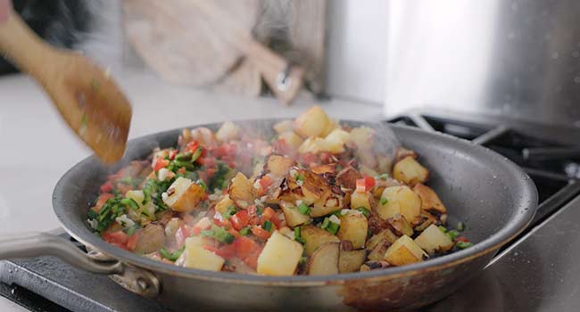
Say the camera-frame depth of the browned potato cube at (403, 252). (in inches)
27.6 in.

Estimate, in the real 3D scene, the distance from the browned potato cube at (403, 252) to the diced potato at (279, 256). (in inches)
3.3 in.

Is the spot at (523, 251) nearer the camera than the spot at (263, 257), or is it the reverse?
The spot at (263, 257).

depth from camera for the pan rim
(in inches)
24.3 in.

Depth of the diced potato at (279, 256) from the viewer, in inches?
26.1 in.

